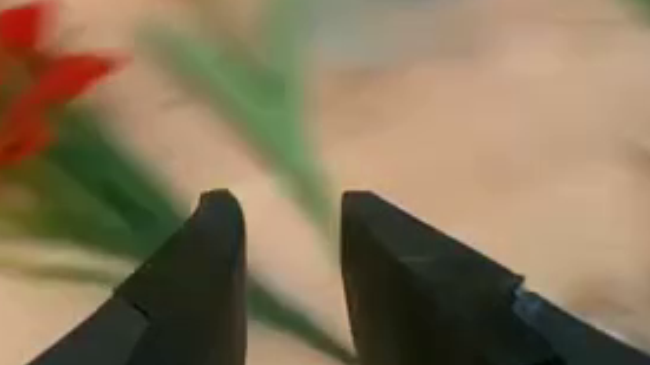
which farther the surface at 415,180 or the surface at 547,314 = surface at 415,180
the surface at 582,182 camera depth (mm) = 341
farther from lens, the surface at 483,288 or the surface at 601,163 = surface at 601,163
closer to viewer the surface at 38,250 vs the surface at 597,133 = surface at 38,250
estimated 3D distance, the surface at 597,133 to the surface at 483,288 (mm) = 287
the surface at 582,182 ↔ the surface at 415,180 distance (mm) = 72
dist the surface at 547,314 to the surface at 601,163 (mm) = 288
